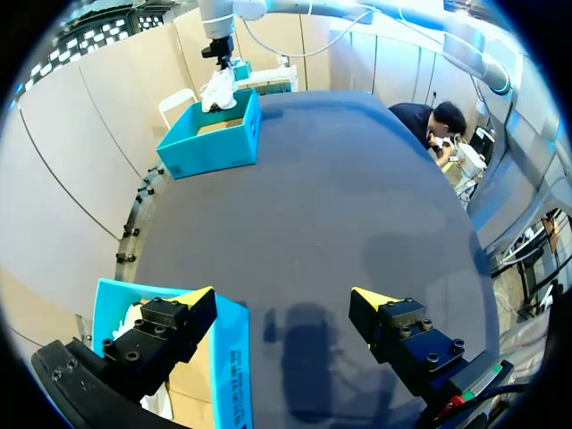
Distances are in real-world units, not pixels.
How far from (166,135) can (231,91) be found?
26.5 cm

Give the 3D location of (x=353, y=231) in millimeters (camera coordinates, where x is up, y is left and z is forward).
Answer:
(-28, -153, 398)

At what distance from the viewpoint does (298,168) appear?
527mm

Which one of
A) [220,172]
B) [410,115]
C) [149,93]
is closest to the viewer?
[220,172]

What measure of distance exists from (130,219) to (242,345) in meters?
2.12

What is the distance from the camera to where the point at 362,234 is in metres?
0.39

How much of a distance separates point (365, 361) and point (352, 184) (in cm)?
41.8

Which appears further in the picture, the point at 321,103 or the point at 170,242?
the point at 321,103

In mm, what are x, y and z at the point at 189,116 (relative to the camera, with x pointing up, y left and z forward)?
(437, 405, 648)

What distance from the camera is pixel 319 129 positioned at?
642mm

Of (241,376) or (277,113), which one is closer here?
(241,376)

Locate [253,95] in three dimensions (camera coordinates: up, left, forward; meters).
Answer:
(0.468, 0.116, 0.599)

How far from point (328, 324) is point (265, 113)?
0.83m

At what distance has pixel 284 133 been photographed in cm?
64.5

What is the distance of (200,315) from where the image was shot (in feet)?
0.28

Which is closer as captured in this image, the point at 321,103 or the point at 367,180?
the point at 367,180

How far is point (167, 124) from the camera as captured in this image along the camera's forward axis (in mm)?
1648

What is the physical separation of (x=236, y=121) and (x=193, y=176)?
360 mm

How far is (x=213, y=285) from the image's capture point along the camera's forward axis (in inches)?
14.24

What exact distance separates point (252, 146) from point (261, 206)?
0.663 ft

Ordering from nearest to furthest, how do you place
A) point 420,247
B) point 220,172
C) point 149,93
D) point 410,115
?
point 420,247
point 220,172
point 410,115
point 149,93

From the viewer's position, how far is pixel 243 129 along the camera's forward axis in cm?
45.0

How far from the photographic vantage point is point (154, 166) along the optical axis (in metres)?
1.96
